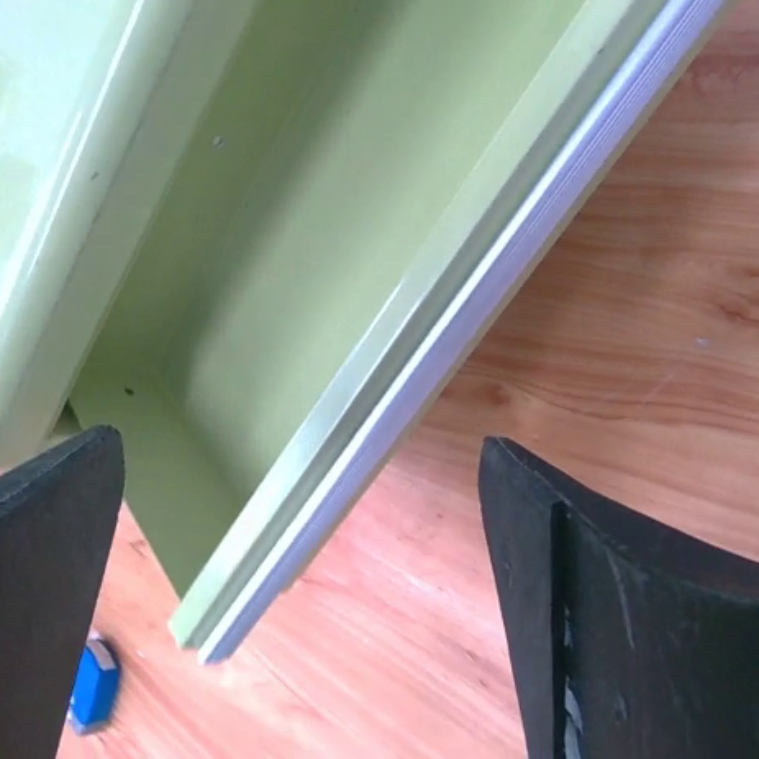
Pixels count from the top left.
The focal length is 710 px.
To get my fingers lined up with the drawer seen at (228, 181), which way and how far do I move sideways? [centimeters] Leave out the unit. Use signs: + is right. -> -3.5
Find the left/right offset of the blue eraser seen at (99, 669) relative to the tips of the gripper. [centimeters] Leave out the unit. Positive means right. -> -14.8
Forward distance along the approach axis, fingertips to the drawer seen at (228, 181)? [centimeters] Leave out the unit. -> 16.2
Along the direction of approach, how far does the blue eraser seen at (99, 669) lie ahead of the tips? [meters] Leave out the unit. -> 0.061
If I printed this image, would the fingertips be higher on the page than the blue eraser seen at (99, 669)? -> yes
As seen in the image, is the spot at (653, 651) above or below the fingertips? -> below
